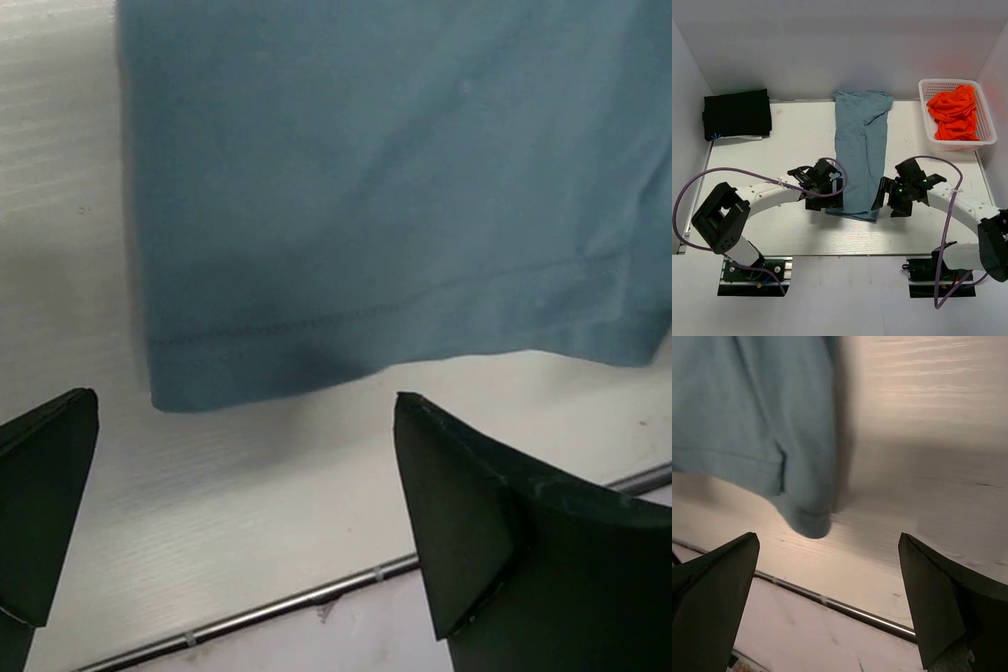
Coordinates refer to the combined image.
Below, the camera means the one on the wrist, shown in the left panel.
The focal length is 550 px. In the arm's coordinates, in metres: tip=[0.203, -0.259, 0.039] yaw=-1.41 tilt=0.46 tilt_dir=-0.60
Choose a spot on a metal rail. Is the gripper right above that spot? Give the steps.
Metal rail: at (245, 623)
Going straight down, the gripper lands at: (219, 356)
Error right in the picture ≈ 0.007 m
Error up in the picture ≈ -0.156 m
Picture right, in the arm's axes = (cos(yaw), sin(yaw)) = (cos(-1.41), sin(-1.41)) = (0.160, -0.987)
Picture up, in the arm's axes = (-sin(yaw), cos(yaw)) = (0.987, 0.160)
Move = error right × picture right + error up × picture up = 0.007 × (0.160, -0.987) + (-0.156) × (0.987, 0.160) = (-0.153, -0.032) m
Goal = tip + move = (0.203, -0.259) + (-0.153, -0.032) = (0.050, -0.291) m
Distance to move = √((-0.153)² + (-0.032)²) = 0.156 m
Lined up (within 0.02 m)? 0.156 ≥ 0.02, so no
